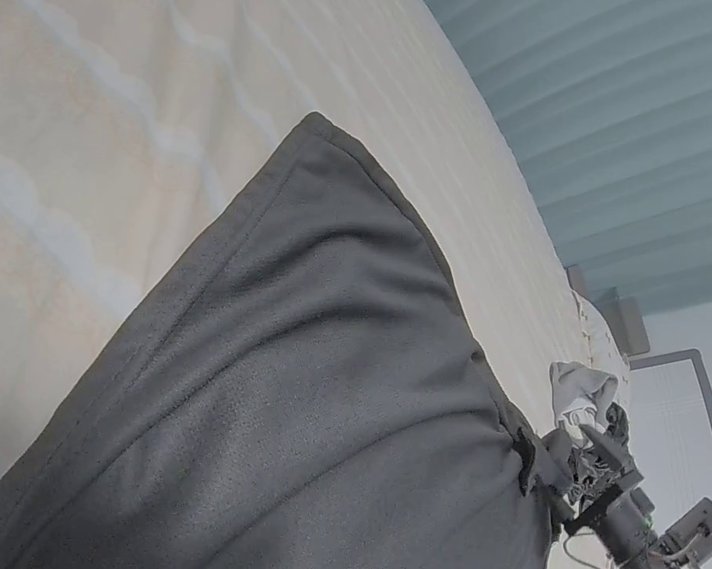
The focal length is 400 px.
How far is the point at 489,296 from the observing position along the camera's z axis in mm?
492

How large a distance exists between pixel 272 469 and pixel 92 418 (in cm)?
7.7

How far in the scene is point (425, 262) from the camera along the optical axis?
0.326 metres

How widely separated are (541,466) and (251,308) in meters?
0.412

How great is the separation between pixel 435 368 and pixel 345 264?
114 millimetres

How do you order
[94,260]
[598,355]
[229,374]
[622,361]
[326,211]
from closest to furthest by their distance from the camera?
[94,260], [229,374], [326,211], [598,355], [622,361]

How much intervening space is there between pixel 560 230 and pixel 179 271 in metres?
1.836

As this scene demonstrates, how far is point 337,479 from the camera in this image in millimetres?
176

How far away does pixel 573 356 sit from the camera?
1.021m

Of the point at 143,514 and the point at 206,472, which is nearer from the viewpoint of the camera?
the point at 143,514

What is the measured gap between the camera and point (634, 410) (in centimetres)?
138.6

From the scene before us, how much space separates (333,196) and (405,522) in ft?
0.655

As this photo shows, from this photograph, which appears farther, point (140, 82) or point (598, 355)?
point (598, 355)

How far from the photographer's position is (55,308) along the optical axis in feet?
0.358

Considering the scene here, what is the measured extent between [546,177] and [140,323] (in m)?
1.735

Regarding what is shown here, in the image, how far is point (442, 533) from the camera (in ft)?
0.782

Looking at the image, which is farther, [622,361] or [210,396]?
[622,361]

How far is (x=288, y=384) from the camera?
0.564ft

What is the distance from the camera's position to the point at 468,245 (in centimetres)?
48.3

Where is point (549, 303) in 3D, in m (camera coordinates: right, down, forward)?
(0.449, 0.028, 0.915)

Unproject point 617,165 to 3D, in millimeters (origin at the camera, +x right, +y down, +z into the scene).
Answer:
(1002, -498, 1468)

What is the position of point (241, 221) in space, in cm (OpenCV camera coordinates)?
(-5.3, -3.1, 18.8)

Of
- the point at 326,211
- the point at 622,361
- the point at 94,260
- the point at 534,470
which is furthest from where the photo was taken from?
the point at 622,361
